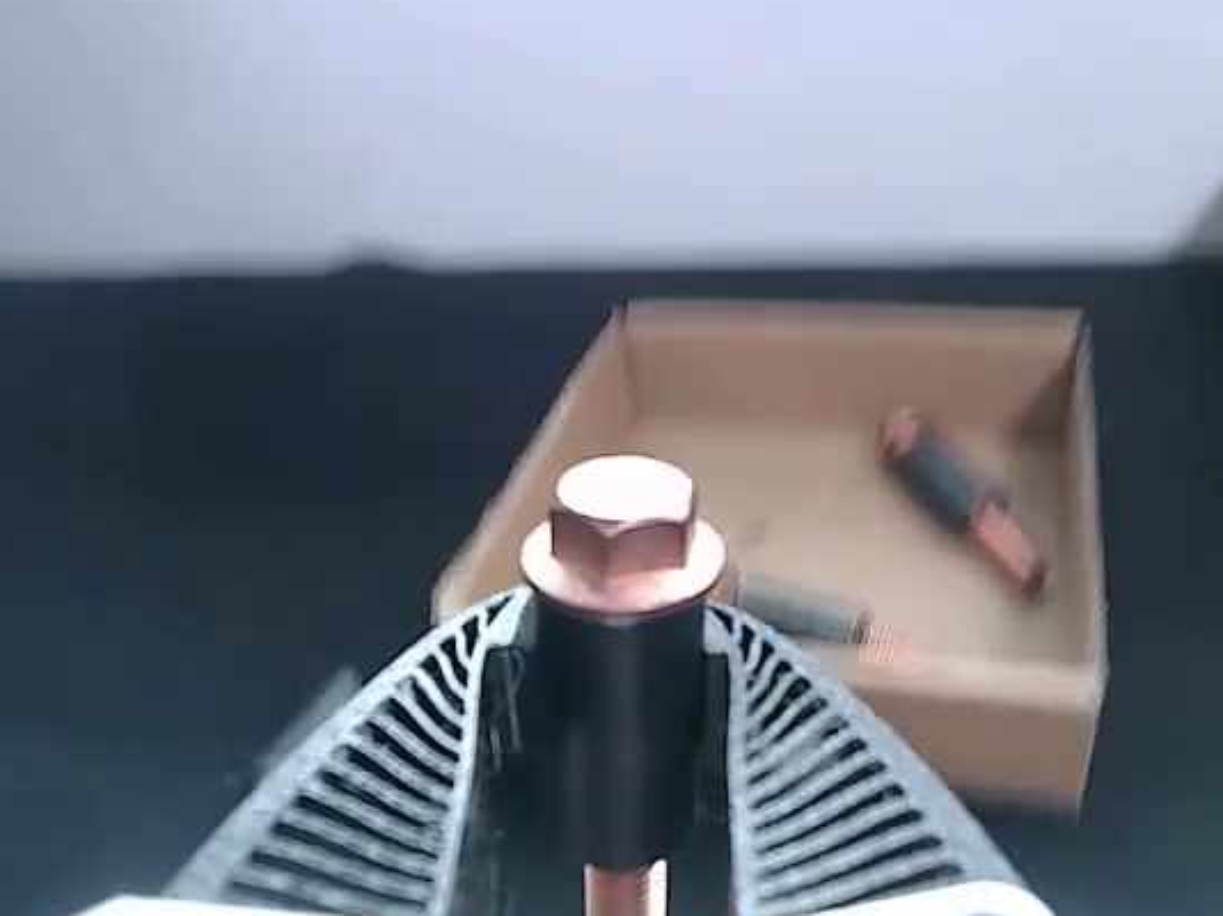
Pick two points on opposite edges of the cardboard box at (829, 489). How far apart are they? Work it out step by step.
Actual size: about 18.3 cm
Edge pixels: (556, 402), (1103, 577)
Size in pixels = sqrt((1103 - 556)^2 + (577 - 402)^2) = 574 px
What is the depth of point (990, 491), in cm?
33.9
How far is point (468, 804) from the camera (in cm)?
9.5
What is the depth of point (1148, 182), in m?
0.45
